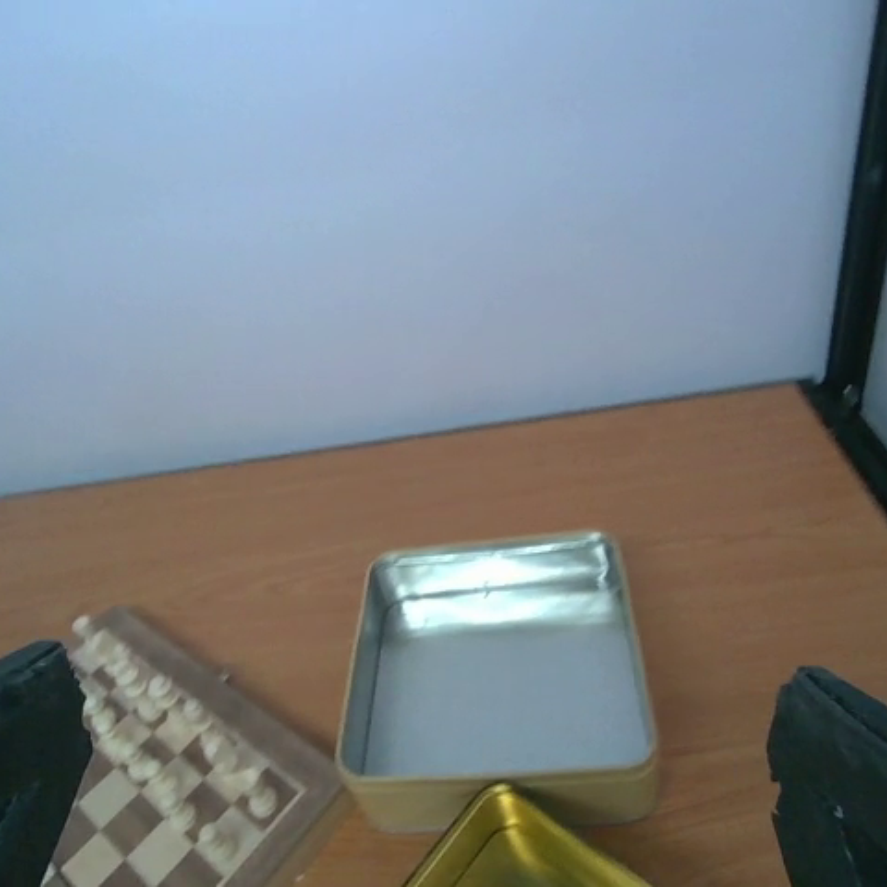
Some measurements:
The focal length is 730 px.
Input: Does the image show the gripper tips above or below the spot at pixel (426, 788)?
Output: Above.
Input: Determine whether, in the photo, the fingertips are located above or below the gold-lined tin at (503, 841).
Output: Above.
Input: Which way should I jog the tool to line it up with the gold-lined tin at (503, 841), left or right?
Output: Right.
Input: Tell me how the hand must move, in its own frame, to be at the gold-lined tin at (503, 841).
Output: Right 4.1 centimetres; down 31.1 centimetres; forward 18.2 centimetres.
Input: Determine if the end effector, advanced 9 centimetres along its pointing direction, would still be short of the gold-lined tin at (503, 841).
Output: Yes.
